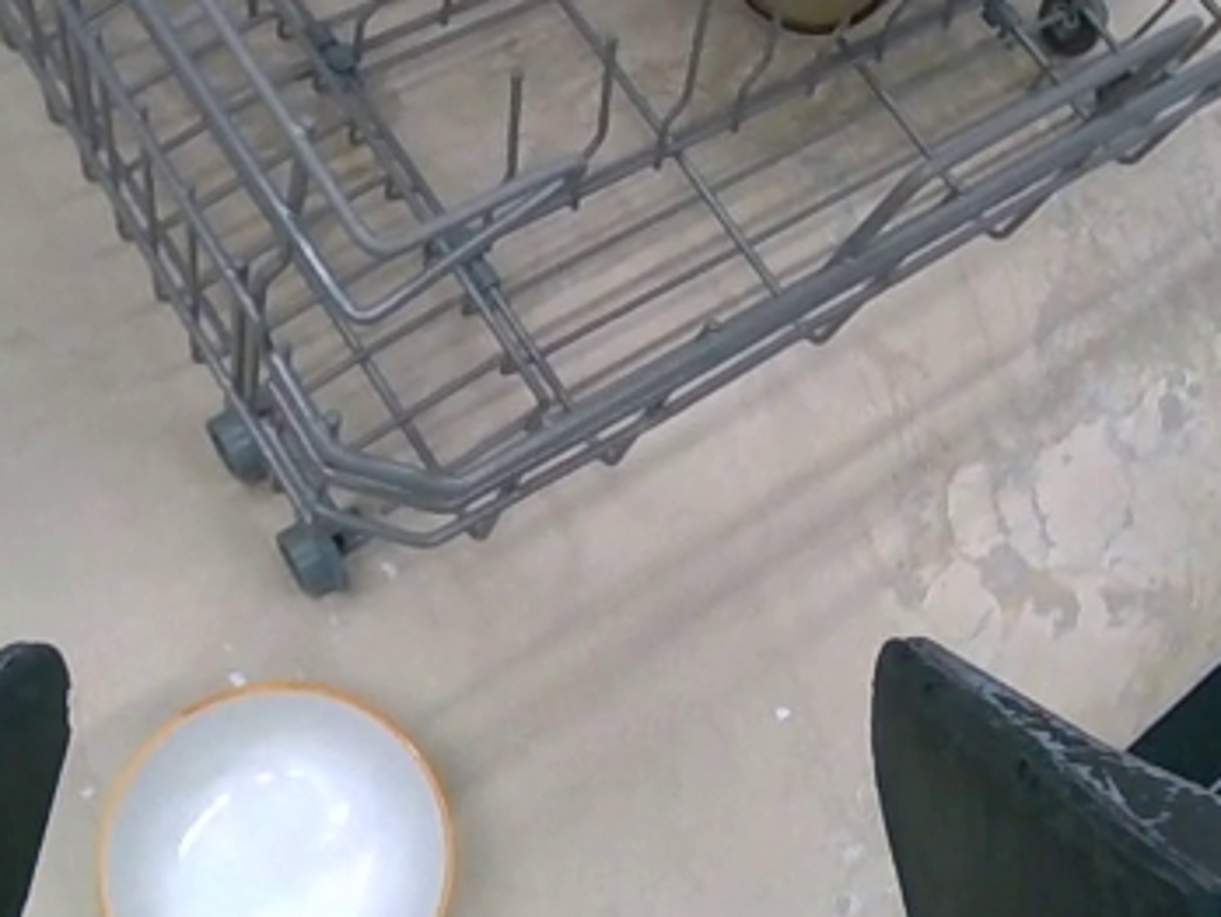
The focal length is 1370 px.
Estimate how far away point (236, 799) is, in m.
0.472
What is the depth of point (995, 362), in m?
0.622
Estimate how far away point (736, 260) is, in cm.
60.7
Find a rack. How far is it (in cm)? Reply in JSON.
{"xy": [474, 187], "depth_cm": 59.1}
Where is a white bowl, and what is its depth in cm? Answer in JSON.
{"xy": [281, 834], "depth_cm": 47.3}
